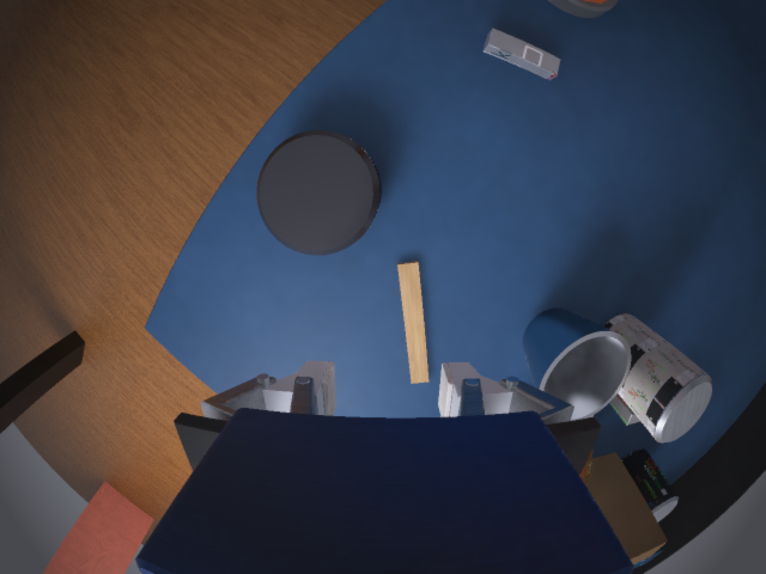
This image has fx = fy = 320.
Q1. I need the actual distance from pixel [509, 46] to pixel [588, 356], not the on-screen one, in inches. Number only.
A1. 10

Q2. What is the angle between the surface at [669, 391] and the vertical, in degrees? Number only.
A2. 1

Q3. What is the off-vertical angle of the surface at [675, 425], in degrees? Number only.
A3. 90

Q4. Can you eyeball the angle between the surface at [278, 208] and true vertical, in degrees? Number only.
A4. 90

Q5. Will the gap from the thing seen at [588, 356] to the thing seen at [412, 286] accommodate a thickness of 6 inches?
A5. No.

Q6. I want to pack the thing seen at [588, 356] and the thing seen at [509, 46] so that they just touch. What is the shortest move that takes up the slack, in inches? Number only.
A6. 7

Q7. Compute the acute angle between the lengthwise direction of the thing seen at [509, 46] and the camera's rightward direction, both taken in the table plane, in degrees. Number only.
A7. 16

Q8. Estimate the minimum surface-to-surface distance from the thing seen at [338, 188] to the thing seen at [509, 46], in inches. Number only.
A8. 5

